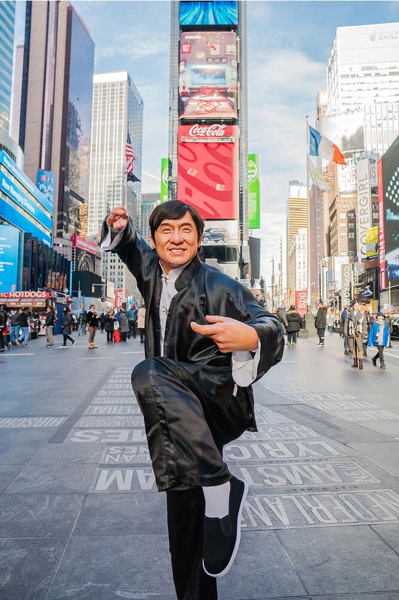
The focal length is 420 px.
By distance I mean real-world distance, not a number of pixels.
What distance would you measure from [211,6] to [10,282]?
46.3 meters

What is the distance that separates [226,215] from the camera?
172 feet

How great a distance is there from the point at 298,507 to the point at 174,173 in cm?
7199

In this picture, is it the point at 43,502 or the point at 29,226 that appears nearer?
the point at 43,502

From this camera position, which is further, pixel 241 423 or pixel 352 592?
pixel 352 592

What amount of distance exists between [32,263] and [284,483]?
7037 centimetres

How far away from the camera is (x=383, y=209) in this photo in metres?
47.4

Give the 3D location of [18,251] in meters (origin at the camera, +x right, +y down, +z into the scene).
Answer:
(-24.98, -6.73, 58.03)

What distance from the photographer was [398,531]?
8.12ft

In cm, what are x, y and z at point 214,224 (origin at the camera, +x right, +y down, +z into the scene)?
(190, -944, 5244)

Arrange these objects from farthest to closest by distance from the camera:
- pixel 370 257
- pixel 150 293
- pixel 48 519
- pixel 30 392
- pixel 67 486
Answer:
pixel 370 257, pixel 30 392, pixel 67 486, pixel 48 519, pixel 150 293

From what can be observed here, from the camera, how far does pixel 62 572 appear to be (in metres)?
2.04

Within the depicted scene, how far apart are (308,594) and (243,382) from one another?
1199mm

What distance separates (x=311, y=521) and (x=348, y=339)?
485 inches

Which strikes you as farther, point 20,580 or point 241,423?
point 20,580

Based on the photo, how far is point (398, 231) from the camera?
42.8 metres

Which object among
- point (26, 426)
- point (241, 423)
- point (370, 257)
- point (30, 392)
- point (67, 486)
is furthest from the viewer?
point (370, 257)

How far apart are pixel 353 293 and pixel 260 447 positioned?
7071 centimetres

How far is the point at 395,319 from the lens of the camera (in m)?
26.0

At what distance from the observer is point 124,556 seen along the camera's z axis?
2.19 m

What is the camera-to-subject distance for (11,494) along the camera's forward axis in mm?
3016

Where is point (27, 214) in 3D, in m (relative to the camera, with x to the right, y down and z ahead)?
(-31.83, -15.83, 78.06)

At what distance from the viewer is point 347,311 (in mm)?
12250
